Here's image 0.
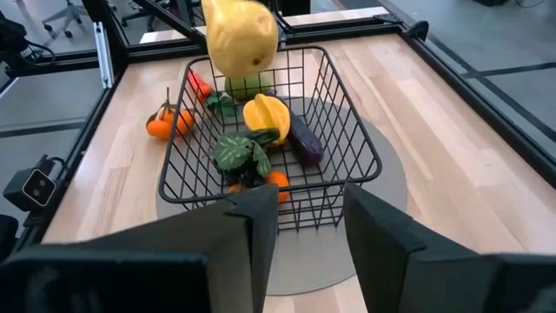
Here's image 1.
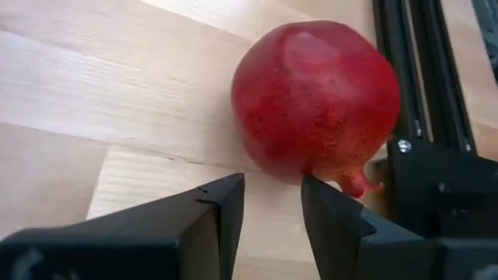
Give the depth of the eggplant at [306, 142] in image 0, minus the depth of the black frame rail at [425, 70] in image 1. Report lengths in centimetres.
16.0 cm
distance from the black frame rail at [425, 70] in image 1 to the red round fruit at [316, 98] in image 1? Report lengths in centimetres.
22.0 cm
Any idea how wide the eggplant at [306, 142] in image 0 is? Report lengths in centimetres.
3.7 cm
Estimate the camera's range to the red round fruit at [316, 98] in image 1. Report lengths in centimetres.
9.0 cm
